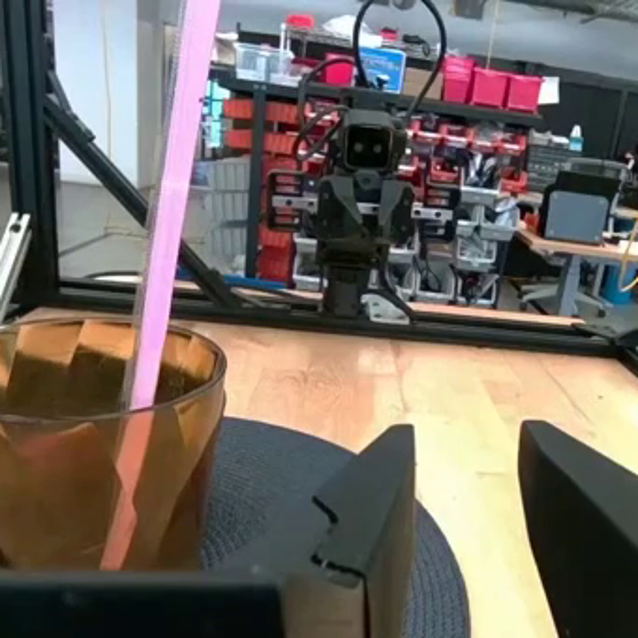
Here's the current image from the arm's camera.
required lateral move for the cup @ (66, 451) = left
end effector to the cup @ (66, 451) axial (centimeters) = 5
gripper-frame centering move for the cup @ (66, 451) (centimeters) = left by 11 / down by 3
